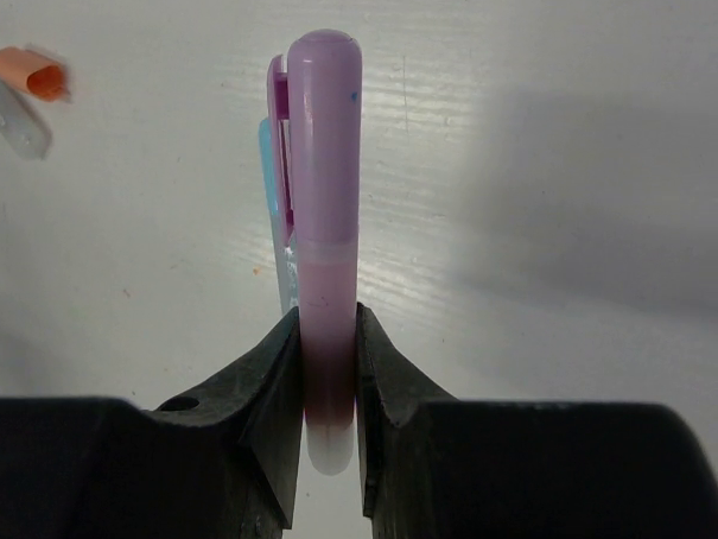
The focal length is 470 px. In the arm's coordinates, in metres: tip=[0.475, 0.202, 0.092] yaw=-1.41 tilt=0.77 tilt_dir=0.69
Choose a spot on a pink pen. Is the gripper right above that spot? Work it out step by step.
Pink pen: at (312, 99)
Spot straight below the gripper: (407, 267)
Gap right in the image ~ 0.022 m, after correcting for the viewing angle (in raw pixels, the point is left of the landing spot)
Gap up in the image ~ 0.061 m
Image right, in the arm's axes = (cos(yaw), sin(yaw)) = (cos(-1.41), sin(-1.41)) = (0.160, -0.987)
Image up, in the arm's axes = (-sin(yaw), cos(yaw)) = (0.987, 0.160)
Move = gap right * image right + gap up * image up = 0.022 * (0.160, -0.987) + 0.061 * (0.987, 0.160) = (0.064, -0.012) m
Goal = tip + move = (0.475, 0.202) + (0.064, -0.012) = (0.539, 0.190) m
Length of the move = sqrt(0.064**2 + (-0.012)**2) = 0.065 m
Lined up (within 0.02 m)? 0.065 >= 0.02, so no
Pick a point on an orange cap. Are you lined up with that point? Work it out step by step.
Orange cap: at (27, 71)
Spot straight below the gripper: (407, 267)
Gap right in the image ~ -0.218 m
Gap up in the image ~ 0.096 m
Image right, in the arm's axes = (cos(yaw), sin(yaw)) = (cos(-1.41), sin(-1.41)) = (0.160, -0.987)
Image up, in the arm's axes = (-sin(yaw), cos(yaw)) = (0.987, 0.160)
Move = gap right * image right + gap up * image up = -0.218 * (0.160, -0.987) + 0.096 * (0.987, 0.160) = (0.060, 0.231) m
Goal = tip + move = (0.475, 0.202) + (0.060, 0.231) = (0.535, 0.433) m
Length of the move = sqrt(0.060**2 + 0.231**2) = 0.239 m
Lined up (within 0.02 m)? 0.239 >= 0.02, so no
